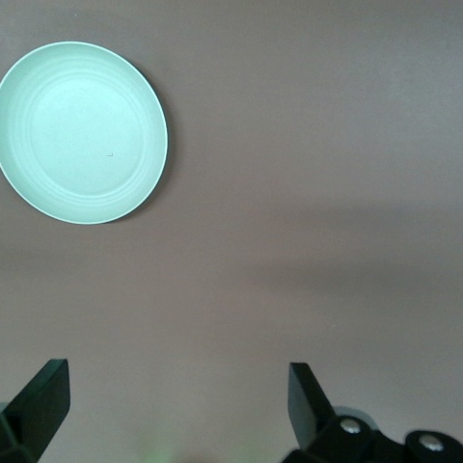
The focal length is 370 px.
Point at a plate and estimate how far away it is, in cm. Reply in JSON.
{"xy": [79, 130], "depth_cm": 48.9}
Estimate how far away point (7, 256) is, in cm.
54.2
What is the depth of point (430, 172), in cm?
48.4
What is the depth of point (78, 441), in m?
0.63
